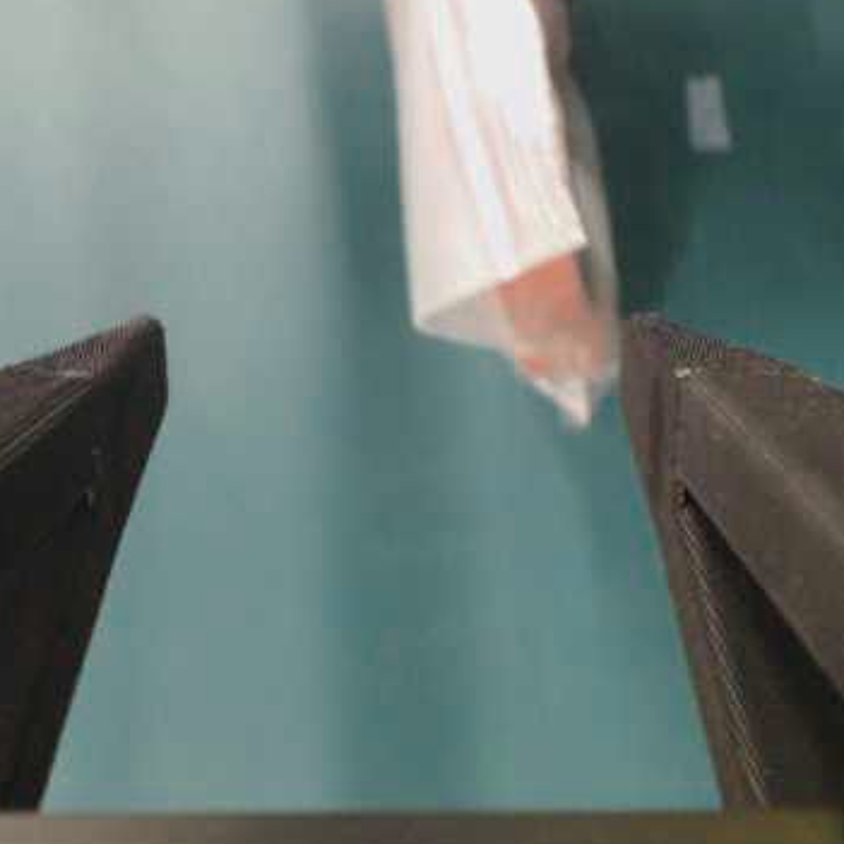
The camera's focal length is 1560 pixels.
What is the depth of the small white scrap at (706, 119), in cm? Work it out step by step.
Physical span ≈ 2.1 cm
Edge pixels: (699, 75), (712, 153)
Span in the image = √((712 - 699)² + (153 - 75)²) = 79 px
Depth = focal length · physical span / span in the image = 1560 · 2.1 / 79 = 41.5 cm
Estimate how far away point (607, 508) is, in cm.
37.4
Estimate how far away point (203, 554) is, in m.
0.388
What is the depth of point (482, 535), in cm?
37.7
